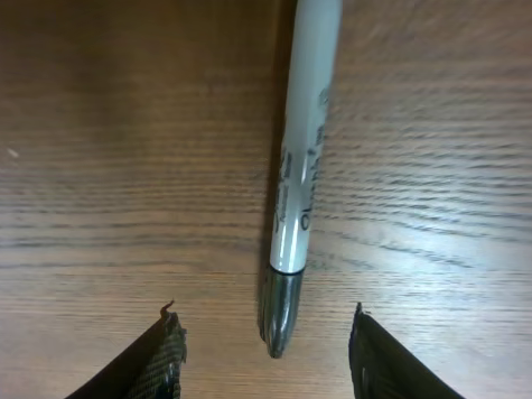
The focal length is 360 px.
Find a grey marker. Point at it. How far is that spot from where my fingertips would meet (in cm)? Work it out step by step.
Where the fingertips would meet: pixel (266, 332), depth ≈ 9.5 cm
Grey marker: pixel (317, 26), depth ≈ 9.1 cm
Ahead = object depth - fingertip depth = 9.1 - 9.5 = -0.4 cm
Right of the fingertips ≈ 1.3 cm
Down from the fingertips ≈ -7.8 cm
Distance = √(ahead² + right² + down²) = √((-0.4)² + 1.3² + (-7.8)²) = 7.9 cm
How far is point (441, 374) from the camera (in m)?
0.164
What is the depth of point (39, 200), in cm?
13.2
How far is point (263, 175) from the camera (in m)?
0.119
